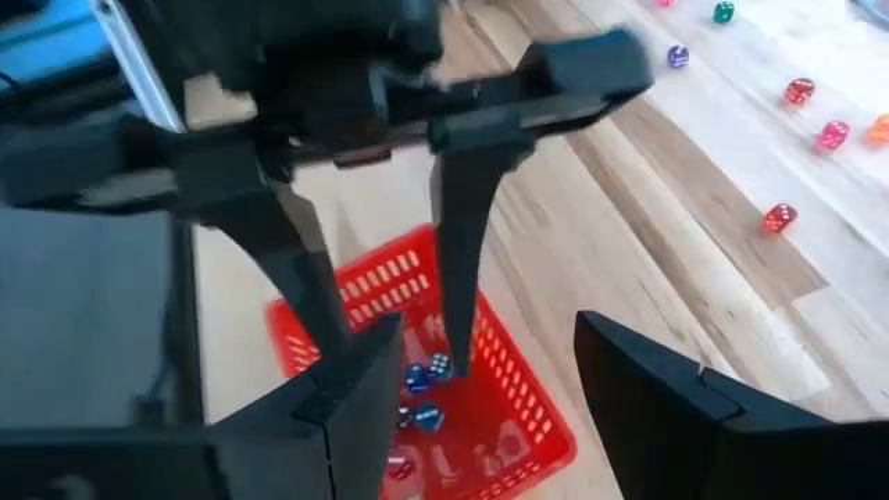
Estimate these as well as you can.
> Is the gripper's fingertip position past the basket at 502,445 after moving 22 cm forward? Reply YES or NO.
YES
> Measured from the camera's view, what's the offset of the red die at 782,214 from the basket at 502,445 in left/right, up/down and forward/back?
right 19.4 cm; up 13.6 cm; forward 4.2 cm
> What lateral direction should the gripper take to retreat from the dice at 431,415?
right
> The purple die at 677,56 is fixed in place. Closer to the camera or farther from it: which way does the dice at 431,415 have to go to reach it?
farther
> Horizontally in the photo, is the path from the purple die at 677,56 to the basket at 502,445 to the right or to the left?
left
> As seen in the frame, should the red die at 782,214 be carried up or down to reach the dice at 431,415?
down
